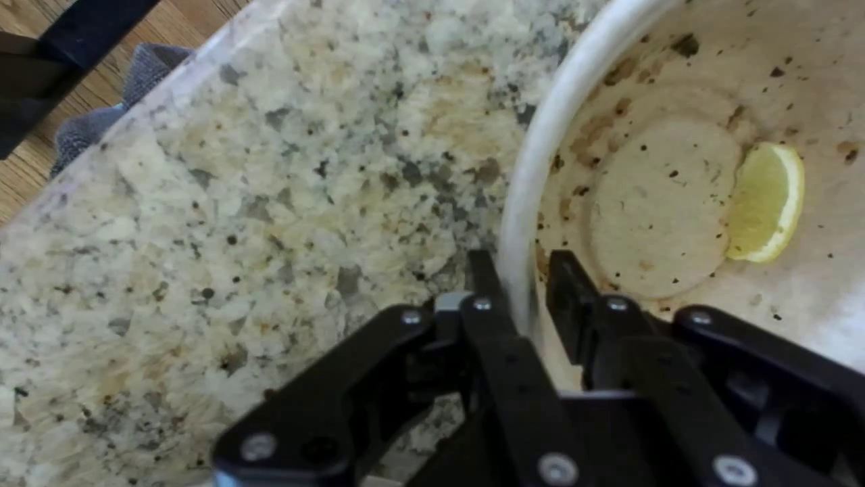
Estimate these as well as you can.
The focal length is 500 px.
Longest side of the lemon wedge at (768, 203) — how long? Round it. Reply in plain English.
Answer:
5cm end to end.
